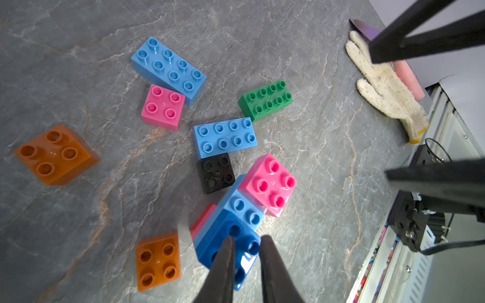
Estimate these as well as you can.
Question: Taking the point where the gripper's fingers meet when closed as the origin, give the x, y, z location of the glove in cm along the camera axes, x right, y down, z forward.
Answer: (27.7, -14.8, 23.4)

